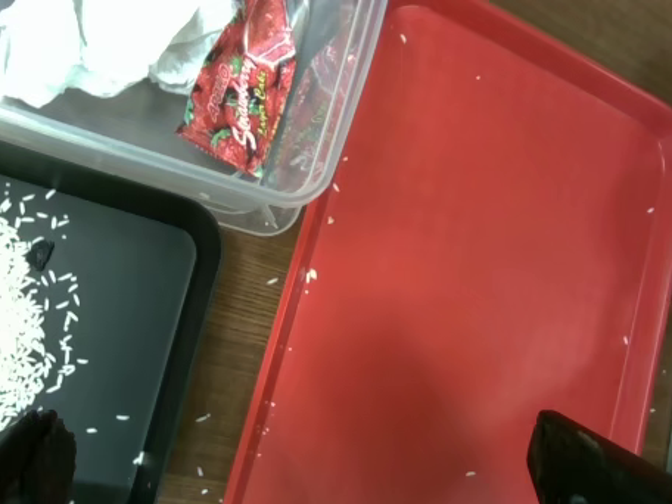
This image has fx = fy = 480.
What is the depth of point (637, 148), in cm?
38.1
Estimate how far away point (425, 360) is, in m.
0.32
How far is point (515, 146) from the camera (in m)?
0.34
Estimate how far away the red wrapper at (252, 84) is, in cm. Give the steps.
Actual size ≈ 5.0 cm
Edge pixels: (203, 67), (287, 97)
Apparent size = √((287 − 203)² + (97 − 67)²) = 89 px
Depth = focal length × actual size / apparent size = 480 × 5.0 / 89 = 27.0 cm
